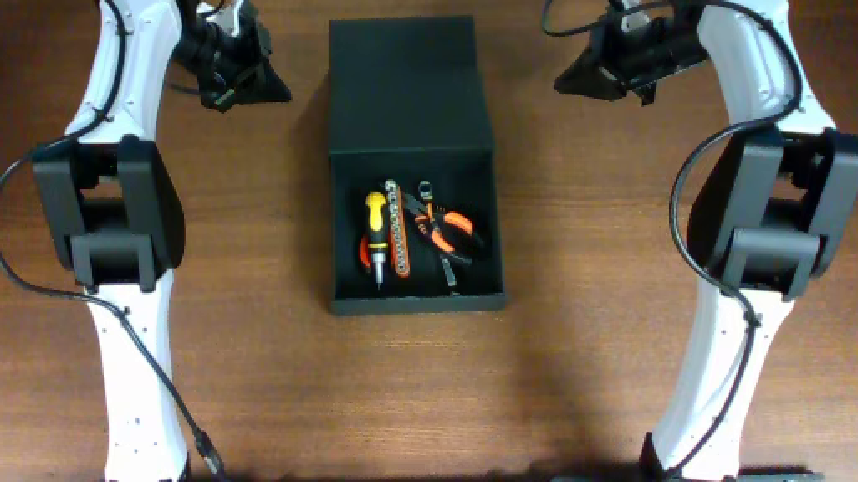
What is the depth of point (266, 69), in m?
0.908
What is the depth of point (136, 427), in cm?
66.0
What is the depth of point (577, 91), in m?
0.897
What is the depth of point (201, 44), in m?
0.809
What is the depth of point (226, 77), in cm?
84.4
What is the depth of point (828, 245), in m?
0.574
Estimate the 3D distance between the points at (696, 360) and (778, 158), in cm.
19.5
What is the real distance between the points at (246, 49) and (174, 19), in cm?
15.0
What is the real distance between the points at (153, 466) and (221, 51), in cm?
42.0
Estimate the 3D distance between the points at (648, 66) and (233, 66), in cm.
44.7
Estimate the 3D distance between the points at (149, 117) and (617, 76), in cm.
49.9
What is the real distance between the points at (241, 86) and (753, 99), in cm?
51.5
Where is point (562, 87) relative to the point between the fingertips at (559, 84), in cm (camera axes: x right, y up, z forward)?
0.0, -0.6, -1.6
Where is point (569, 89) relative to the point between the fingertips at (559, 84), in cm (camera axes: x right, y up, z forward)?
0.7, -0.9, -2.1
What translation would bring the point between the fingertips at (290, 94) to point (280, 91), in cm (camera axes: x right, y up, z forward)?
-0.8, 0.0, -3.2
